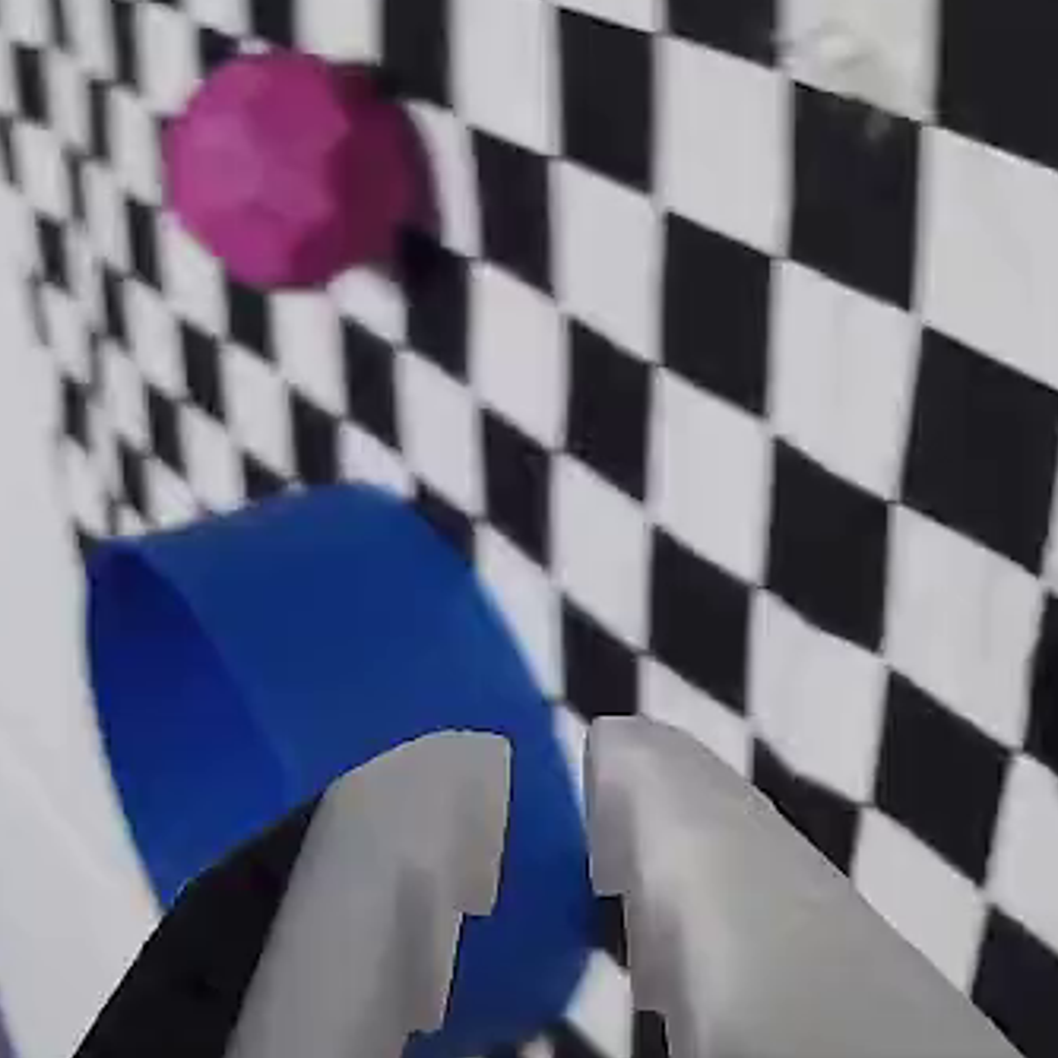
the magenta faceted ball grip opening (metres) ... 0.034
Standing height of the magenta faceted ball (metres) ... 0.030
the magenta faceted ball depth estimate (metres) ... 0.222
